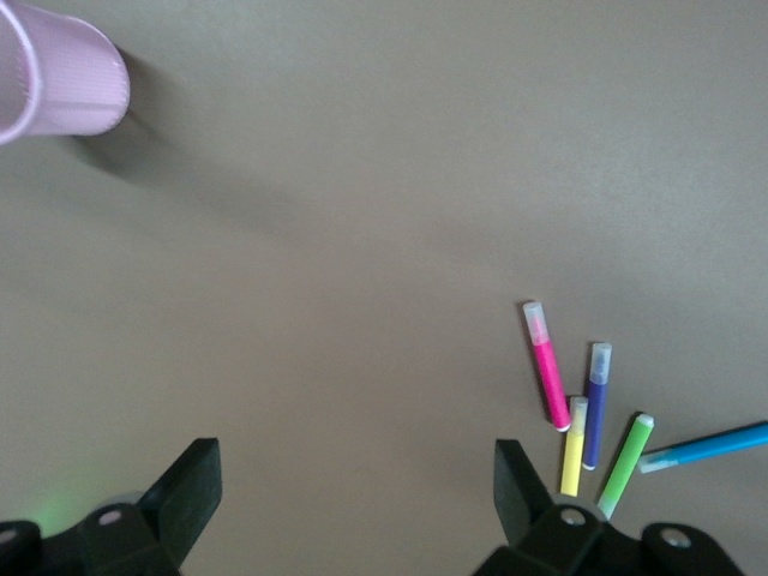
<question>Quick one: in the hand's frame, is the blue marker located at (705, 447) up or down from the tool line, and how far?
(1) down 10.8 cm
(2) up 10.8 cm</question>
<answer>(1)</answer>
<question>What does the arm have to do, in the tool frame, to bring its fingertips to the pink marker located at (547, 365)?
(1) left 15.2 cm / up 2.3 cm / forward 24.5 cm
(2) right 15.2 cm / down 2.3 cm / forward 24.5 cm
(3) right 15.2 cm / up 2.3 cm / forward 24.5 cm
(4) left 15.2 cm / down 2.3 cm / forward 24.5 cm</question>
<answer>(2)</answer>
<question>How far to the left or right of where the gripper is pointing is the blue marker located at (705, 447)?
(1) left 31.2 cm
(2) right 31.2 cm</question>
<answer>(2)</answer>
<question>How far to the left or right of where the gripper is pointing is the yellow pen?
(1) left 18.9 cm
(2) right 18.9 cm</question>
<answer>(2)</answer>
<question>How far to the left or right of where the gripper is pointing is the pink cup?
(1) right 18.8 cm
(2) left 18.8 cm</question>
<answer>(2)</answer>
